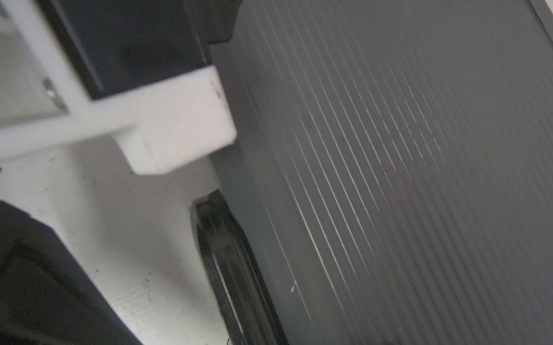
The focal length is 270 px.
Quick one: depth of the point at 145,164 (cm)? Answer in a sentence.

The point at 145,164 sits 6.8 centimetres from the camera.

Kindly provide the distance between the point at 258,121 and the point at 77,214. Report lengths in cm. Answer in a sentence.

The real-world distance between the point at 258,121 and the point at 77,214 is approximately 14.4 centimetres.

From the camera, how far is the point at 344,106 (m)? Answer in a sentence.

The camera is separated from the point at 344,106 by 0.128 metres.

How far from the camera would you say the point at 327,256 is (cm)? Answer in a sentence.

Relative to the camera, the point at 327,256 sits at a depth of 10.9 centimetres.

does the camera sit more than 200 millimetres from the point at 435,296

No

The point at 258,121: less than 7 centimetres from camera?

No

